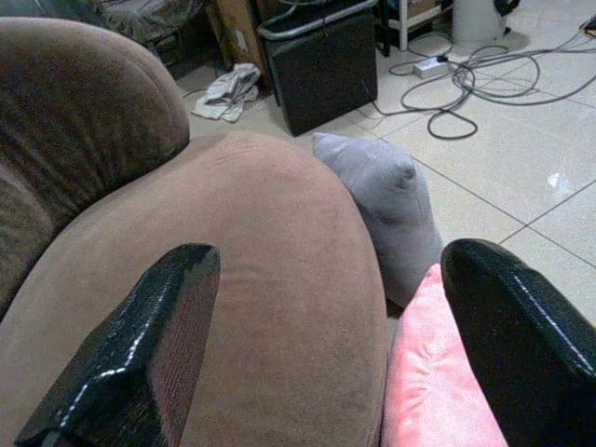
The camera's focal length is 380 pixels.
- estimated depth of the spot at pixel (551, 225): 89 cm.
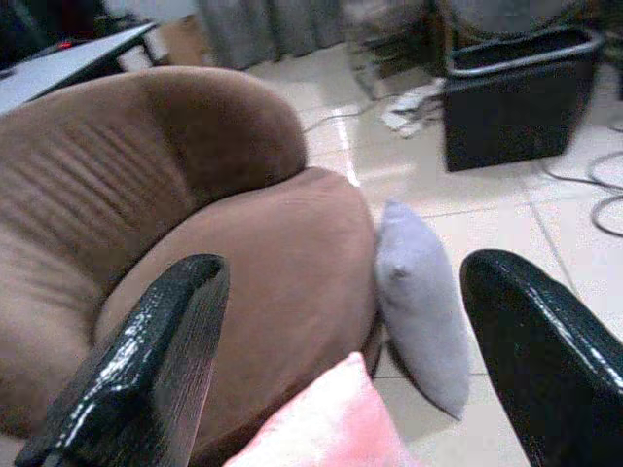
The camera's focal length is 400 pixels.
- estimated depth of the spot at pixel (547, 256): 103 cm.
